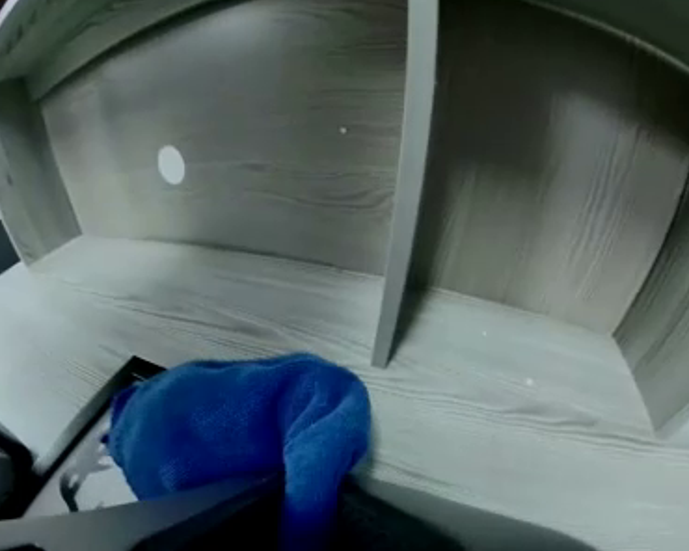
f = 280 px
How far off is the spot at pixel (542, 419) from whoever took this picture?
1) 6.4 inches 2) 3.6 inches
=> 1
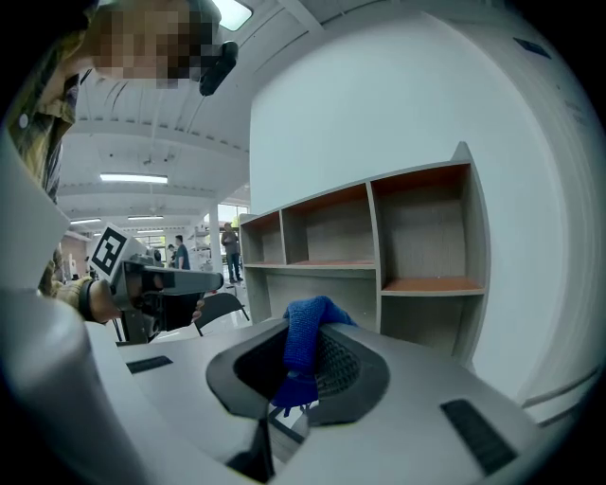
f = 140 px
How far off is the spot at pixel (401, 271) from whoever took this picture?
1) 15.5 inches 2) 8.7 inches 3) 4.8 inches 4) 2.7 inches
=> 1
